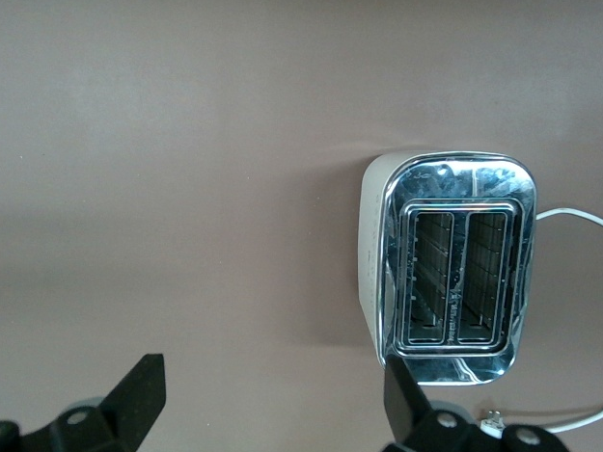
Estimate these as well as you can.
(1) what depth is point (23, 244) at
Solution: Roughly 55.7 cm.
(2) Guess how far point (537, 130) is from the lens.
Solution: Roughly 51.7 cm.
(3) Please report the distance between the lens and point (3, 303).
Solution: Roughly 57.6 cm.
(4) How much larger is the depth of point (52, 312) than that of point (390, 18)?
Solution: Roughly 8.6 cm.
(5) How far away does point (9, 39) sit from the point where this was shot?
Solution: Roughly 50.5 cm.
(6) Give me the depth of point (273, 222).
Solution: Roughly 54.8 cm.
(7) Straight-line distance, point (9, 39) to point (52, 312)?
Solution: Roughly 39.6 cm.
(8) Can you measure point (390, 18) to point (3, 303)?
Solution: Roughly 70.8 cm.
